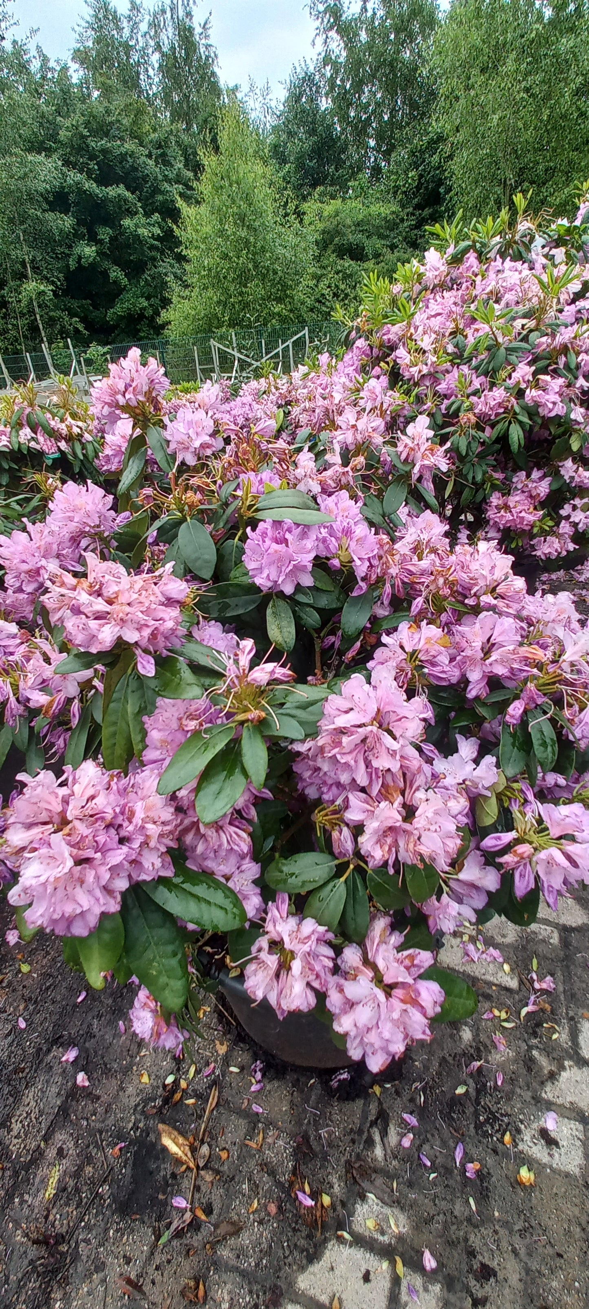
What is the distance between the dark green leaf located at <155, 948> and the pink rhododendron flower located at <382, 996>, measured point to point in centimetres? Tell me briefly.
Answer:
24.6cm
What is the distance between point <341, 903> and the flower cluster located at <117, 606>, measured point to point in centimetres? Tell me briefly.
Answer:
40.8cm
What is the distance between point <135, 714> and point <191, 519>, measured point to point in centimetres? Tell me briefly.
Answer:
33.4cm
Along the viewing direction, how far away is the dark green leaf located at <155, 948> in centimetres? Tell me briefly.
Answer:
74.9cm from the camera.
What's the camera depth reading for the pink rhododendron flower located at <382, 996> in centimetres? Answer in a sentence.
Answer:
It's roughly 74.1cm from the lens.
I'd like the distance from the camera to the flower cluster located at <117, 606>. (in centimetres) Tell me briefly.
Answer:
About 72.5cm.
